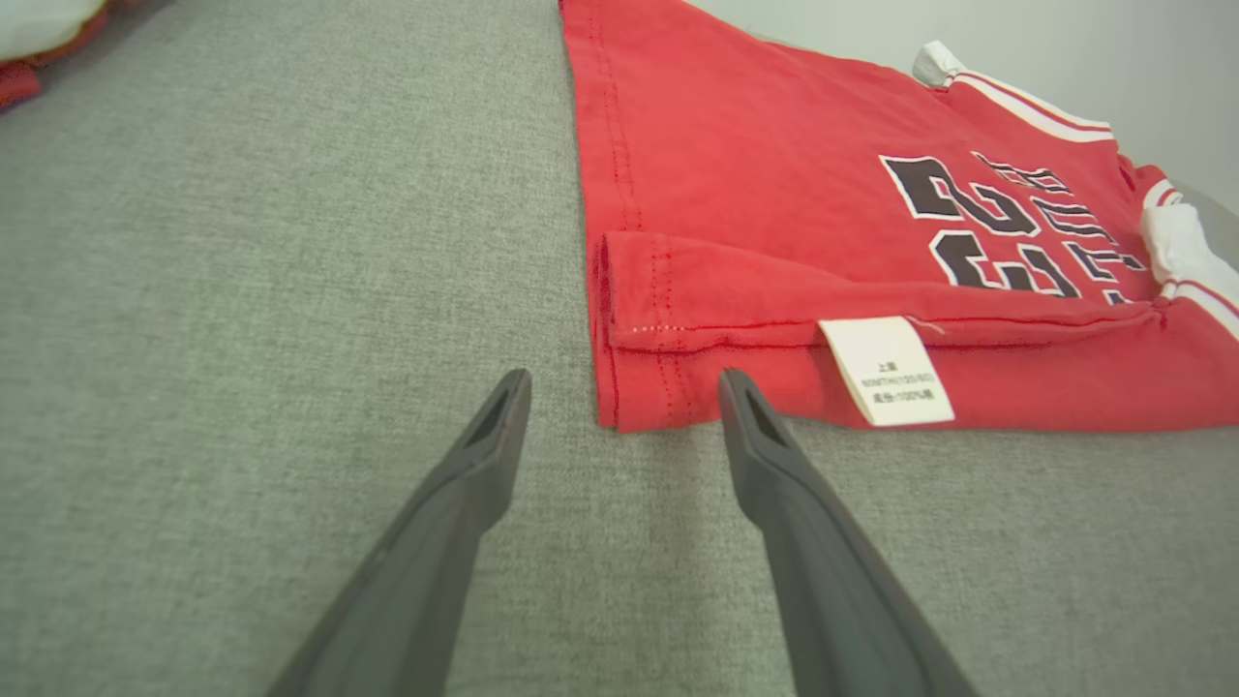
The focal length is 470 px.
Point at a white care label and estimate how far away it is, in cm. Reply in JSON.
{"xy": [886, 371], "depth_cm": 11.4}
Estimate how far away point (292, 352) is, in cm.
10.6
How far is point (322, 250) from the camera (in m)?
0.12
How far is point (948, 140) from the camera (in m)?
0.24
